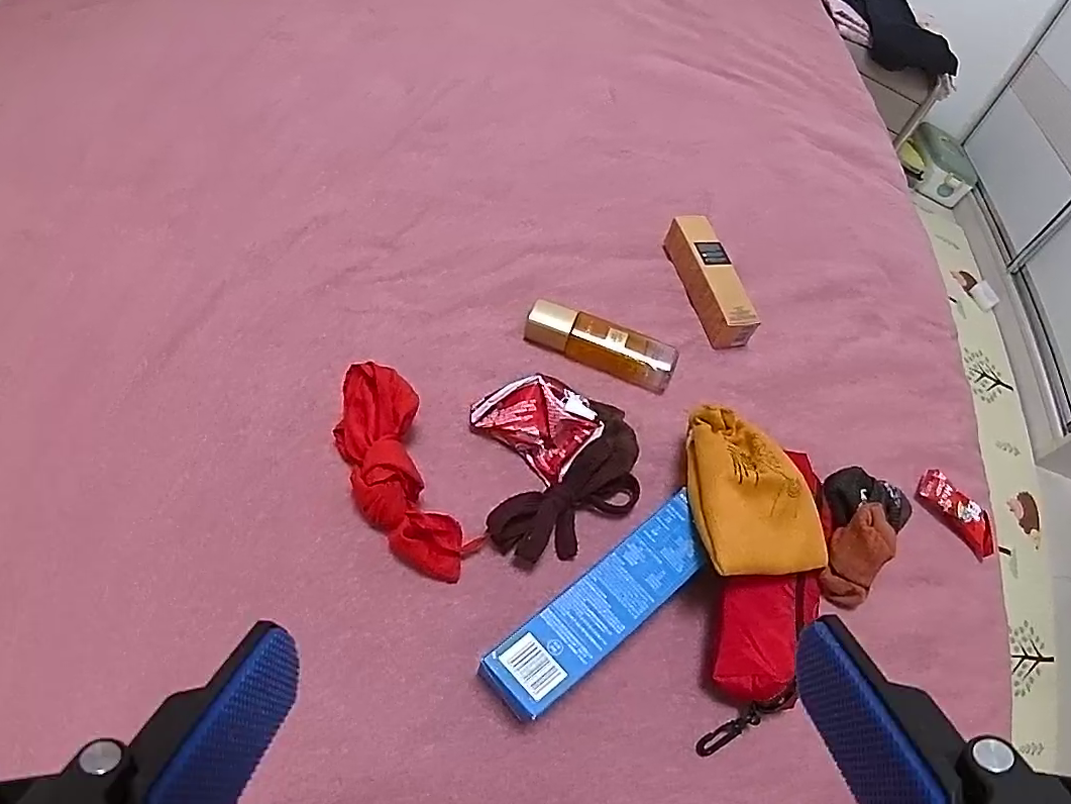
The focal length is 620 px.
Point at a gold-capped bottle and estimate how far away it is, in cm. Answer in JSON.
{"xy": [601, 344], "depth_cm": 45.4}
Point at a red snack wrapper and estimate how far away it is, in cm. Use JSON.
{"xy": [956, 511], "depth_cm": 46.3}
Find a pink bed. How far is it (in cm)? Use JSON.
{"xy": [242, 203], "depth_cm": 47.8}
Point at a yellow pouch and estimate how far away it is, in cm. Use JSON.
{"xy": [752, 503], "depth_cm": 37.0}
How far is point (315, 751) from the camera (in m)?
0.314
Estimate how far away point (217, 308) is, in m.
0.428
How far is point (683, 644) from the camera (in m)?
0.384
